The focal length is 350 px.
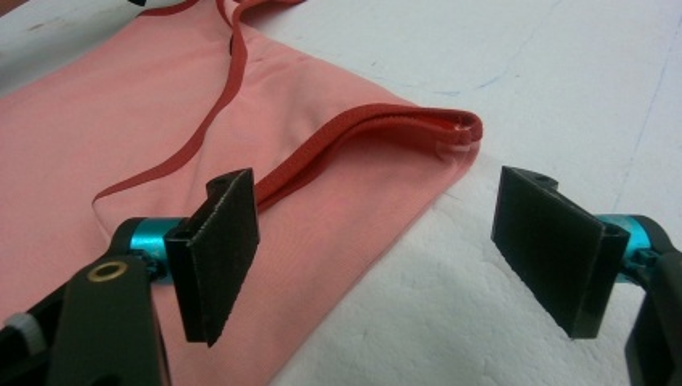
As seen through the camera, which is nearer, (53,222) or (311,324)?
(311,324)

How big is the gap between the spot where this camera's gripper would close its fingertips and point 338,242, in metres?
0.029

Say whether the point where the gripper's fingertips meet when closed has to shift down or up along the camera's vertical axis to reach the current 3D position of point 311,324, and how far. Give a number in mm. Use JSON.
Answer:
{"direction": "down", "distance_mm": 38}

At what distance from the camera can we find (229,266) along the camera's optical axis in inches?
3.17

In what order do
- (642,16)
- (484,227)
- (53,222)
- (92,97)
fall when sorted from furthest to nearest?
1. (92,97)
2. (642,16)
3. (53,222)
4. (484,227)

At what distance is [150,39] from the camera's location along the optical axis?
12.27 inches

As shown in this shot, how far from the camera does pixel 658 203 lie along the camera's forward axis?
0.132m

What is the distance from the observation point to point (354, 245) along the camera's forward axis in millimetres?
136

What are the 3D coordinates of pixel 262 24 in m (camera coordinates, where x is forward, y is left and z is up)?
(0.296, 0.066, 0.143)

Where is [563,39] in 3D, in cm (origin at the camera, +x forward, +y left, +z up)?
(21.8, -14.0, 9.6)

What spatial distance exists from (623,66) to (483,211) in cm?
13.4

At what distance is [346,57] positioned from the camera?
237mm

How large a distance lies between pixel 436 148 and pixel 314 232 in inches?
2.58

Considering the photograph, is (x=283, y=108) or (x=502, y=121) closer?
(x=502, y=121)

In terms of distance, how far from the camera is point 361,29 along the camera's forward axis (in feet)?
0.862

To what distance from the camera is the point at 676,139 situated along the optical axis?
0.151m

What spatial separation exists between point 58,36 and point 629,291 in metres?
0.485

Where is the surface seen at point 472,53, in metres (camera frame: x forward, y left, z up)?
(0.220, -0.083, 0.087)

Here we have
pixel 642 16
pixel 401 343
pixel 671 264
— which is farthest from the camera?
pixel 642 16

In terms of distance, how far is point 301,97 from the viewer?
19.5 cm

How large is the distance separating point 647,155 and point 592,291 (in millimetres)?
120

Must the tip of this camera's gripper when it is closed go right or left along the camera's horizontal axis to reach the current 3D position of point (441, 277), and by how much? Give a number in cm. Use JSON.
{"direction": "right", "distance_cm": 2.7}

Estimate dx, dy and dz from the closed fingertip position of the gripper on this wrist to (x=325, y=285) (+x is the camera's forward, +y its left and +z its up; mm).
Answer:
(14, 14, -27)

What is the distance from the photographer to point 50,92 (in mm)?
267

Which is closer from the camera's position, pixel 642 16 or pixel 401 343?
pixel 401 343

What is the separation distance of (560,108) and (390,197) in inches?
4.11

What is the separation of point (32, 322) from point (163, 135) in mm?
165
